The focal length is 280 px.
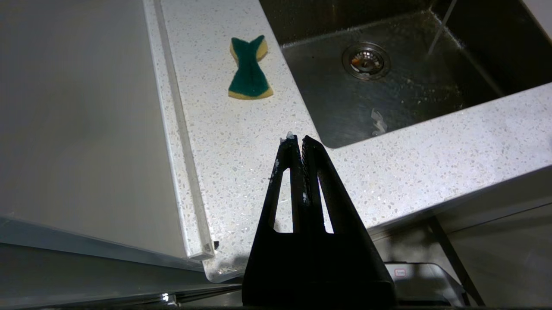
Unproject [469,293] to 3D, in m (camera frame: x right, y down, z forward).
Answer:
(0.611, 0.426, 0.878)

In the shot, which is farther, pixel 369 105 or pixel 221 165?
pixel 369 105

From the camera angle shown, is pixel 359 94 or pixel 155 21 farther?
pixel 359 94

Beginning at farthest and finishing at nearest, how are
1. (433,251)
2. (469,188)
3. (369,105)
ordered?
1. (433,251)
2. (369,105)
3. (469,188)

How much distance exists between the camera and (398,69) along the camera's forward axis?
647 mm

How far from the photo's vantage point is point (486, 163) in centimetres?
31.1

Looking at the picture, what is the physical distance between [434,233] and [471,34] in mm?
672

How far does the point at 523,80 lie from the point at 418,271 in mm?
587

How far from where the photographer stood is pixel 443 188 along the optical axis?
0.986ft

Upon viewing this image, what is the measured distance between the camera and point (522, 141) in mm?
322

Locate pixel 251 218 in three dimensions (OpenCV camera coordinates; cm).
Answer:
(-2.6, 6.2, 29.0)

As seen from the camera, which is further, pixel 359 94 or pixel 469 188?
pixel 359 94

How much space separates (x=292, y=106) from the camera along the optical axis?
353 mm

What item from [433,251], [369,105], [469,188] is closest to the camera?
[469,188]

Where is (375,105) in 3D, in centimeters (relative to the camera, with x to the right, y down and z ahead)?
(21.4, -11.5, 60.6)

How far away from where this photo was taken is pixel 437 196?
0.977 feet

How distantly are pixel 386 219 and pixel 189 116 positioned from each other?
10.26 inches

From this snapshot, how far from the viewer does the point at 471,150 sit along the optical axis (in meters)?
0.318

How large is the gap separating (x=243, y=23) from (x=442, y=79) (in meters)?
0.469

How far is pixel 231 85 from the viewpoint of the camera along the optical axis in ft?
1.184

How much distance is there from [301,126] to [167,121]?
0.510 feet

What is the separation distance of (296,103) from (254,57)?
0.089 m

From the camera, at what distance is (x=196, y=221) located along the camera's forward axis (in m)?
0.275
